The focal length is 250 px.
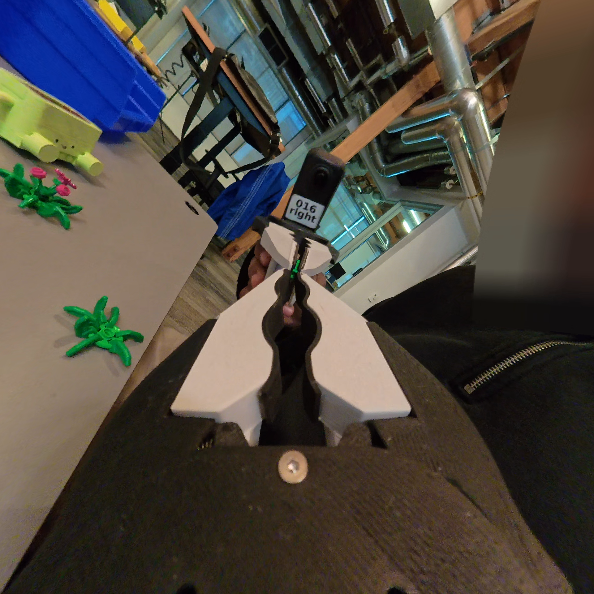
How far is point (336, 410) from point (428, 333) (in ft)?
0.823

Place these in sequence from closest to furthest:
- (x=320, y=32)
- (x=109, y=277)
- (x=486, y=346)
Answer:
(x=109, y=277) < (x=486, y=346) < (x=320, y=32)

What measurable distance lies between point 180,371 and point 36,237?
163 mm

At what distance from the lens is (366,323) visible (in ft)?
0.309

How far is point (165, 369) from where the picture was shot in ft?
0.248

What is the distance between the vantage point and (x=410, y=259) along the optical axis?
10.098 feet

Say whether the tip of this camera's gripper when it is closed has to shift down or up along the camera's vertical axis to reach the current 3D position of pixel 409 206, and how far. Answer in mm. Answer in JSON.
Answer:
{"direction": "up", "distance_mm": 1335}

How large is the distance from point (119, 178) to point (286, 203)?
2.601 metres

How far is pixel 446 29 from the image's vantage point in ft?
6.366

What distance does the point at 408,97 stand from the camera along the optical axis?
2529 mm

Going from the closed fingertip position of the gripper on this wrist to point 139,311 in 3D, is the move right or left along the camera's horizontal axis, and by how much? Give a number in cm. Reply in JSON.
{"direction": "left", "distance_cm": 11.9}

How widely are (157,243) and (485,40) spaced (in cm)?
329.9

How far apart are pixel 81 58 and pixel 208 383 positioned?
0.424 meters

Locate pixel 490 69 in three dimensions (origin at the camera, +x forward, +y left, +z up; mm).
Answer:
(2448, -1898, 2232)

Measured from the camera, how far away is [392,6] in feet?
7.034

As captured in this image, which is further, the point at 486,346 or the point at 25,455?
the point at 486,346

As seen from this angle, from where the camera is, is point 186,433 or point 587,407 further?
point 587,407

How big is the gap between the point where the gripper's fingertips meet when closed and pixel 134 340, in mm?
116

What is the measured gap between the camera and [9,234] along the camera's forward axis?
144mm

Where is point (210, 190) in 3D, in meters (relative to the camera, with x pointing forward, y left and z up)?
(1.947, 0.673, 0.833)

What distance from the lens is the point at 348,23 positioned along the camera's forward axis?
3407mm

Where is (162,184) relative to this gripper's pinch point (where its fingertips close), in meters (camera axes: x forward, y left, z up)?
(0.293, 0.240, 0.186)

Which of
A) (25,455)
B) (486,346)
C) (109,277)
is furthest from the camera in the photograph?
(486,346)

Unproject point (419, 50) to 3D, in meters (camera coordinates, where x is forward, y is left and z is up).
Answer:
(2.380, -1.169, 2.350)

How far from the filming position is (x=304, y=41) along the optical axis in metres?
4.089

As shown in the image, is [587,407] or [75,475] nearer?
[75,475]

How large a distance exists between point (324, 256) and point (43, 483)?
188 mm
